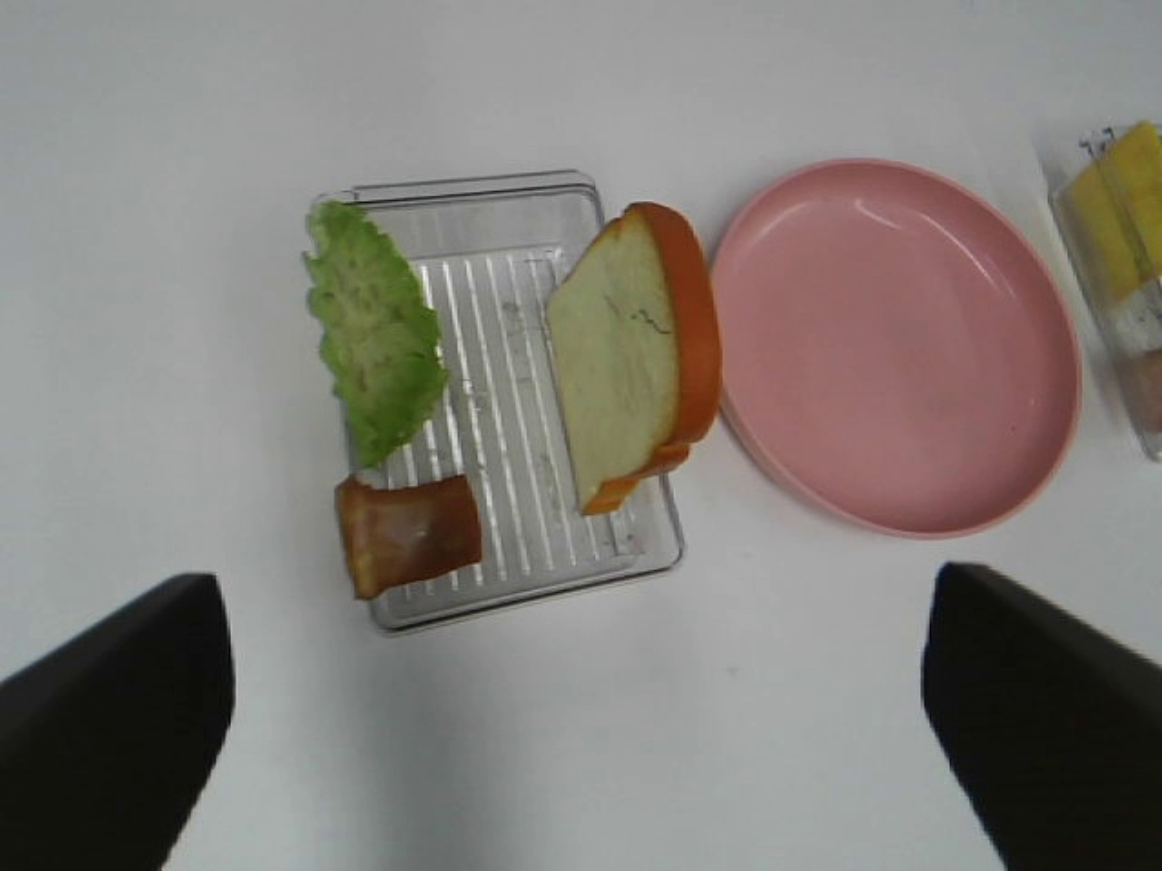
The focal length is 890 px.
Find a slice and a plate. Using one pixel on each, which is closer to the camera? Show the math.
Slice: pixel (630, 313), depth ≈ 35.2 cm
Plate: pixel (901, 376), depth ≈ 48.8 cm
Depths: 35.2 < 48.8
Answer: slice
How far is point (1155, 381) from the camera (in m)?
0.503
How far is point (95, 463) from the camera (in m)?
0.388
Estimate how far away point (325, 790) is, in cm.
36.8
